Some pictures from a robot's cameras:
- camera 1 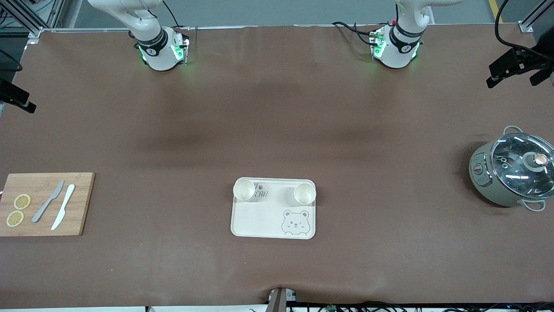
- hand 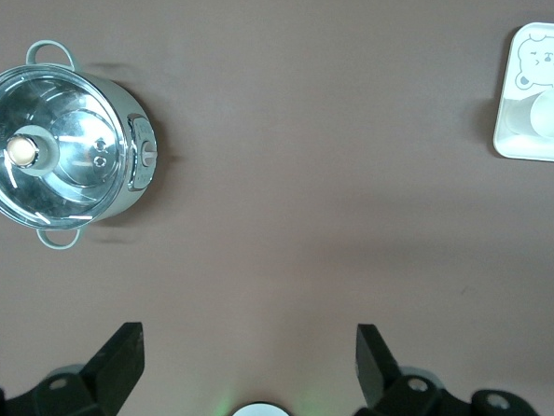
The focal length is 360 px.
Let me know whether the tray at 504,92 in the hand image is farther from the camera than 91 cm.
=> No.
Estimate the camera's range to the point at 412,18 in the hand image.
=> ~60.5 cm.
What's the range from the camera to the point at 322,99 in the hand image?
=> ~63.1 cm.
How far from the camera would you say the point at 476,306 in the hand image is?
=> ~69.2 cm.
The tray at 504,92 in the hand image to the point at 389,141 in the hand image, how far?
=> ~20.8 cm.
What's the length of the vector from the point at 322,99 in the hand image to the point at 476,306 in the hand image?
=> ~48.8 cm.
